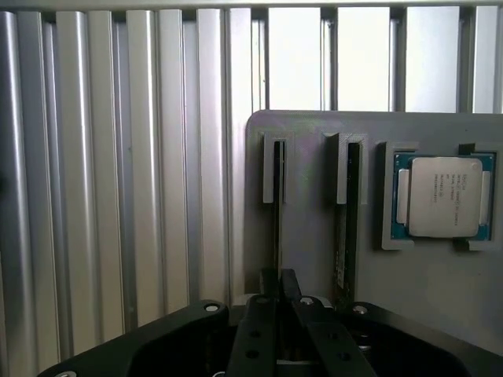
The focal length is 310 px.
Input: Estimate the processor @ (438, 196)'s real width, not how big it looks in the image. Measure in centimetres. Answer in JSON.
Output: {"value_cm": 5.1}
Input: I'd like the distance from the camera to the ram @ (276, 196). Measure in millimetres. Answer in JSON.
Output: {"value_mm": 157}
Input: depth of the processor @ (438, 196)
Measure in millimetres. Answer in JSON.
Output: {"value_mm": 159}
